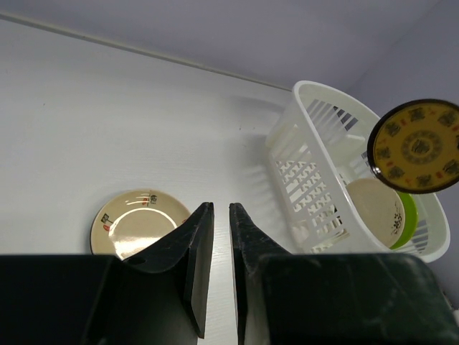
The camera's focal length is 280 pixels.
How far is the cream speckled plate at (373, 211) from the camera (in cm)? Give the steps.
True span ≈ 13.2 cm
Edges: (360, 179), (400, 236)
Span in the image = √((400 − 360)² + (236 − 179)²) = 70 px
Depth = focal length × true span / span in the image = 280 × 13.2 / 70 = 52.8 cm
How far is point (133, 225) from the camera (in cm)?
40.5
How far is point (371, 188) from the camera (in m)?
0.561
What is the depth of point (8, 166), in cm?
37.5
